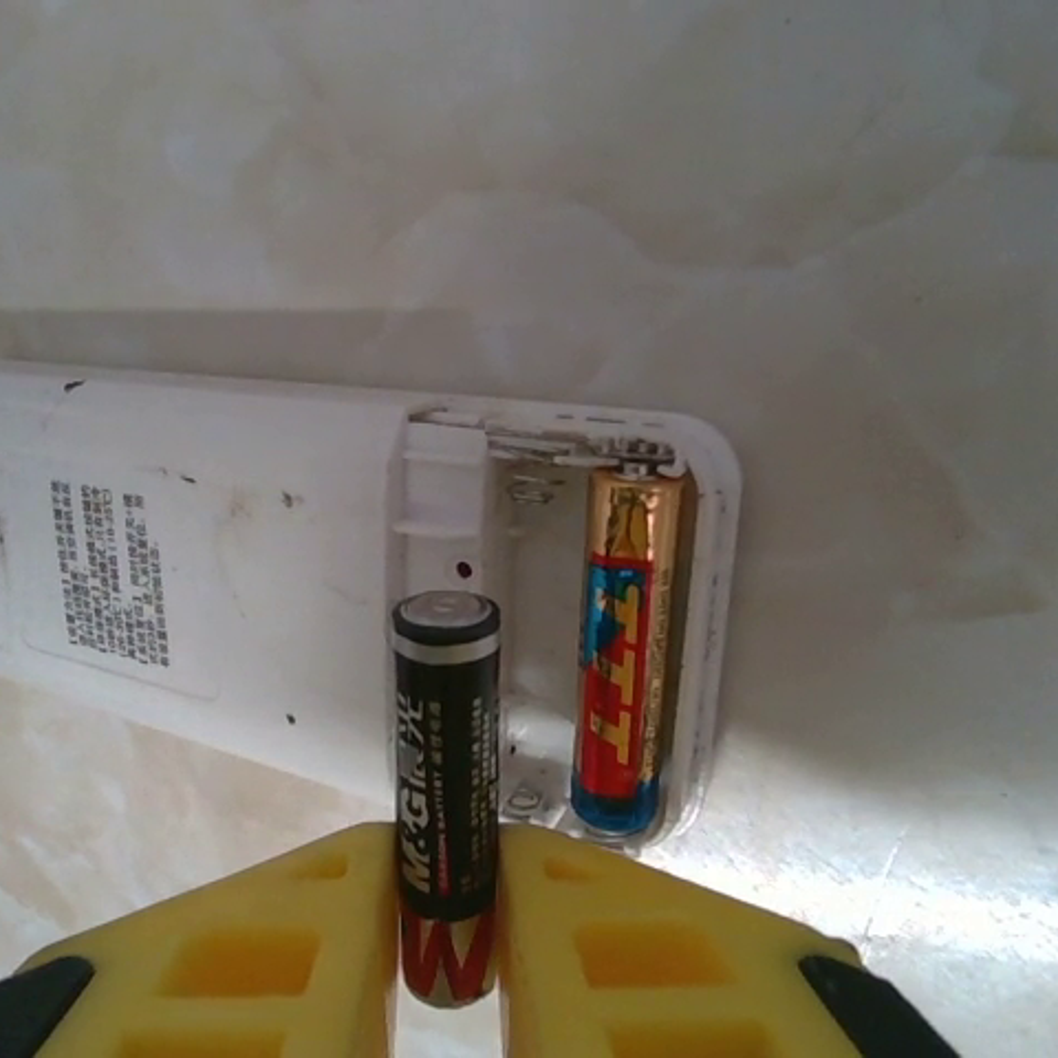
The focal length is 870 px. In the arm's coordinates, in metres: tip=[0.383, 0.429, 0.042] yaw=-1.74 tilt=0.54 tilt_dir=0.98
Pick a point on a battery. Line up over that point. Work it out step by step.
Battery: at (444, 752)
Spot straight below the gripper: (449, 866)
Gap right in the image ≈ 0.004 m
Gap up in the image ≈ 0.018 m
Image right, in the arm's axes = (cos(yaw), sin(yaw)) = (cos(-1.74), sin(-1.74)) = (-0.168, -0.986)
Image up, in the arm's axes = (-sin(yaw), cos(yaw)) = (0.986, -0.168)
Move = gap right * image right + gap up * image up = 0.004 * (-0.168, -0.986) + 0.018 * (0.986, -0.168) = (0.017, -0.007) m
Target = tip + move = (0.383, 0.429) + (0.017, -0.007) = (0.400, 0.422) m
Length of the move = sqrt(0.017^2 + (-0.007)^2) = 0.018 m
Lined up before the move (within 0.02 m)? 0.018 < 0.02, so yes
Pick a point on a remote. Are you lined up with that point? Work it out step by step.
Remote: at (179, 578)
Spot straight below the gripper: (449, 866)
Gap right in the image ≈ -0.047 m
Gap up in the image ≈ 0.023 m
Image right, in the arm's axes = (cos(yaw), sin(yaw)) = (cos(-1.74), sin(-1.74)) = (-0.168, -0.986)
Image up, in the arm's axes = (-sin(yaw), cos(yaw)) = (0.986, -0.168)
Move = gap right * image right + gap up * image up = -0.047 * (-0.168, -0.986) + 0.023 * (0.986, -0.168) = (0.031, 0.042) m
Target = tip + move = (0.383, 0.429) + (0.031, 0.042) = (0.414, 0.471) m
Length of the move = sqrt(0.031^2 + 0.042^2) = 0.052 m
Lined up (within 0.02 m)? 0.052 >= 0.02, so no
